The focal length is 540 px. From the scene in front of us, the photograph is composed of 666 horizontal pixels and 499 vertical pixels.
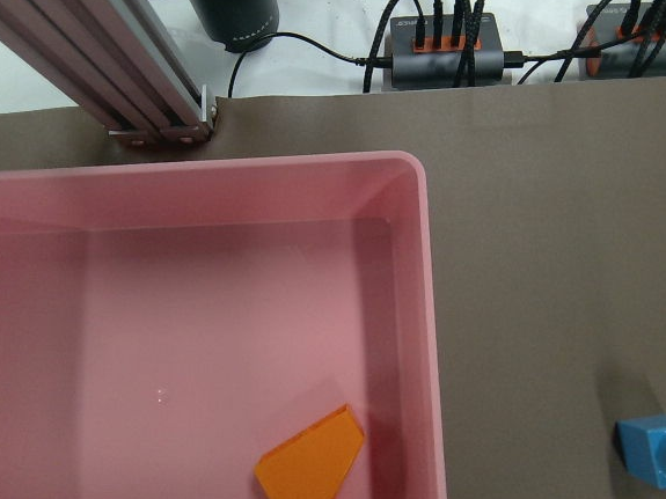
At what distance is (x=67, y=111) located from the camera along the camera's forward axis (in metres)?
0.38

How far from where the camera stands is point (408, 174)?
267 mm

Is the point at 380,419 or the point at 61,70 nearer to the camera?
the point at 61,70

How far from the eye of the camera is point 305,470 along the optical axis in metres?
0.30

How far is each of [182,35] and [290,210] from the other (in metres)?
0.28

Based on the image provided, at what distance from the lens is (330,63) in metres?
0.50

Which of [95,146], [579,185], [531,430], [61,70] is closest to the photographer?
[61,70]

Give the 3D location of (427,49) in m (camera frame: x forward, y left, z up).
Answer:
(0.460, -0.082, 0.174)

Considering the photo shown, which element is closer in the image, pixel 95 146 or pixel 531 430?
pixel 531 430

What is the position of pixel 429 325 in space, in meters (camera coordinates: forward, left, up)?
(0.244, -0.044, -0.035)

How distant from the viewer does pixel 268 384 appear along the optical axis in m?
0.34

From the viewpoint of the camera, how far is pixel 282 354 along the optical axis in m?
0.35

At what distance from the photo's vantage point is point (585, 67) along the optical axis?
0.47 m

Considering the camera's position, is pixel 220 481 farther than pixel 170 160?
No

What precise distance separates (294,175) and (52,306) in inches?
7.88

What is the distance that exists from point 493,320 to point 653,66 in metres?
0.28

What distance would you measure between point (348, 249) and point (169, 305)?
12.3 cm

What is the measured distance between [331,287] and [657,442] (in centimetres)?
20.6

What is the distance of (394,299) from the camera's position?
34.8cm

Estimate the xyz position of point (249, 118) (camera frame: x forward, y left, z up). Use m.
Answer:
(0.373, 0.058, 0.091)

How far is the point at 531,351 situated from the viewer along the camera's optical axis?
33.9 centimetres

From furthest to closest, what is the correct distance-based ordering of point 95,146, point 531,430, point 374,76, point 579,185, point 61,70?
point 374,76
point 95,146
point 579,185
point 531,430
point 61,70

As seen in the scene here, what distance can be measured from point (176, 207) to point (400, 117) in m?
0.16
